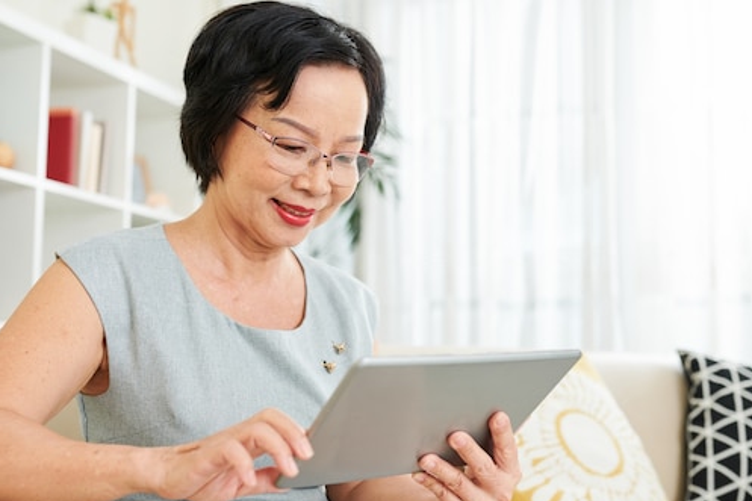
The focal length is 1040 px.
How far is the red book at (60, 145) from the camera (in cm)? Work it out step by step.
Opposite edges: (64, 107), (61, 182)
True size ≈ 24.2 cm
Apparent size = √((64 − 61)² + (182 − 107)²) = 75 px
Depth = focal length × true size ÷ apparent size = 1040 × 24.2 ÷ 75 = 335.6 cm
